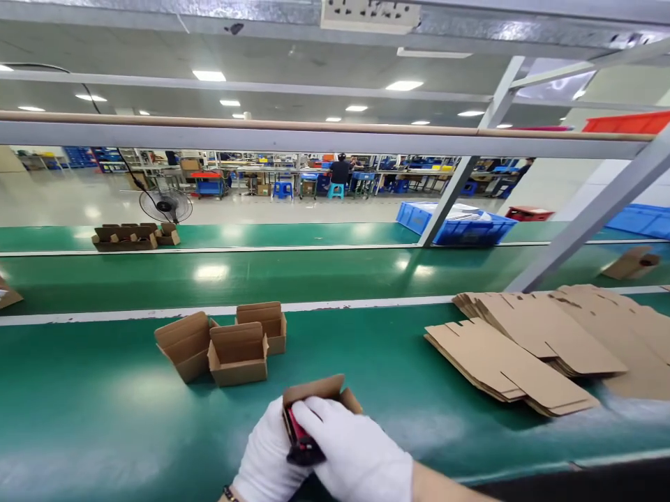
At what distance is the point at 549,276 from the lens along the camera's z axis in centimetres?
86.8

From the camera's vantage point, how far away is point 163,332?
336 mm

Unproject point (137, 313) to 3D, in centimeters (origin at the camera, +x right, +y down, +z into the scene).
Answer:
(-52.8, 22.8, 49.6)

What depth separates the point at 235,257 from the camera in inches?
38.24

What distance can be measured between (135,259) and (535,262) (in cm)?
143.1

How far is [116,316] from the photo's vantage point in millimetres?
474

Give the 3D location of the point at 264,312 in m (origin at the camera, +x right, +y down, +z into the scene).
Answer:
(-0.144, 0.170, 0.435)

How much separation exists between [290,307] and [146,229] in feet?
2.612

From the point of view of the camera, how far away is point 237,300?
112.6 centimetres

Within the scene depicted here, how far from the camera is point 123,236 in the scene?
2.547 ft

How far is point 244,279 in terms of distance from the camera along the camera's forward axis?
1.056 metres

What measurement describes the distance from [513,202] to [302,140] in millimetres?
4352

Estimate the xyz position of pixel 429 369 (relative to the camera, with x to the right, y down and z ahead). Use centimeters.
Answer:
(18.6, 32.0, 50.2)

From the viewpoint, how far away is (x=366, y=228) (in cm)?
541.0

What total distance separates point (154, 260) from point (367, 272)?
3.333ft

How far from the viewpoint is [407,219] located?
58.56 inches

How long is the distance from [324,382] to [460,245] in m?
1.243
